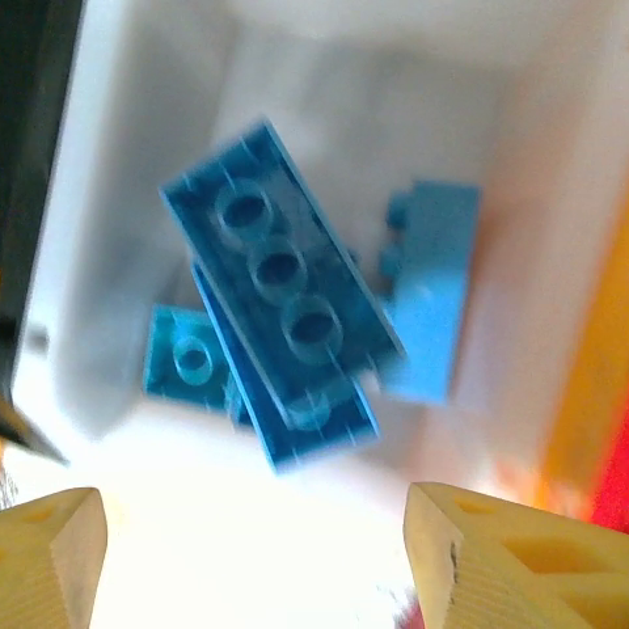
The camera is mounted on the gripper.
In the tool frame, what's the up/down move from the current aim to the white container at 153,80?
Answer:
71 millimetres up
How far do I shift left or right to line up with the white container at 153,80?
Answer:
27 millimetres left
